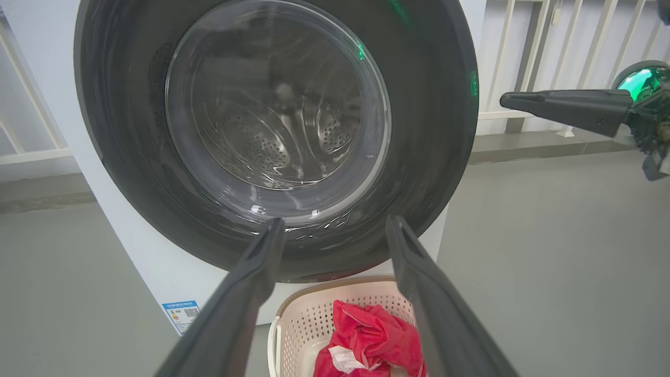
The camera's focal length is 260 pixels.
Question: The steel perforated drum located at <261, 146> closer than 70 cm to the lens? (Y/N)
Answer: Y

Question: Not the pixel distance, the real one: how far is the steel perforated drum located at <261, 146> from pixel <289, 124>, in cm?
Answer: 5.9 cm

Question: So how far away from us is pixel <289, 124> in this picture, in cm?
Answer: 39.7 cm

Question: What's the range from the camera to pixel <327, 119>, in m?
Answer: 0.391 m

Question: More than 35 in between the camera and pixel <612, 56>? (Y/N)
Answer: Y

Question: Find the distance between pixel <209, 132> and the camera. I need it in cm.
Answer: 38.1 cm

